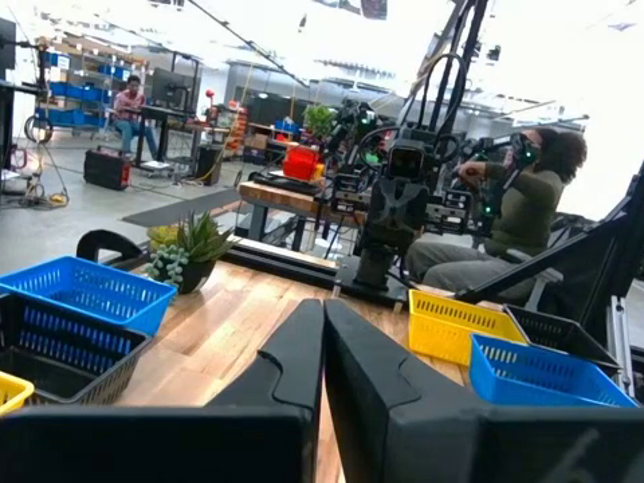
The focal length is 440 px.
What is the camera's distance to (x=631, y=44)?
3.544 meters

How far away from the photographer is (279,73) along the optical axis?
175.09 inches

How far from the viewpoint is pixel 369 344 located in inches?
3.11

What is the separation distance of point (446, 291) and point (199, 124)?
170.50 inches

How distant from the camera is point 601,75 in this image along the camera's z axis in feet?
12.025

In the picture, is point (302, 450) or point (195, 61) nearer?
point (302, 450)

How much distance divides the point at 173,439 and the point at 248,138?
4810 millimetres

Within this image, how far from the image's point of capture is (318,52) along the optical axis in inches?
167.53

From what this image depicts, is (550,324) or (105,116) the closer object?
(550,324)

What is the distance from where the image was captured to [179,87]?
14.801ft

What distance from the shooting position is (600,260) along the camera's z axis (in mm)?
718

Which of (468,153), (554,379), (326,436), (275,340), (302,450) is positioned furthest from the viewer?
(468,153)

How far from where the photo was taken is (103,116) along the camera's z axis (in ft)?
14.791

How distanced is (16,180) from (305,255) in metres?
3.929

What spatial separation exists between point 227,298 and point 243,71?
434.4cm

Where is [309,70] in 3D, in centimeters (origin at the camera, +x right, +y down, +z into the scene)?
(-13.4, -169.9, 432.6)

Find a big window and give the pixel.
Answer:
[608, 67]

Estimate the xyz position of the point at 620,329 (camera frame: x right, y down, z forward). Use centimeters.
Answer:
(45.8, 13.6, 69.9)
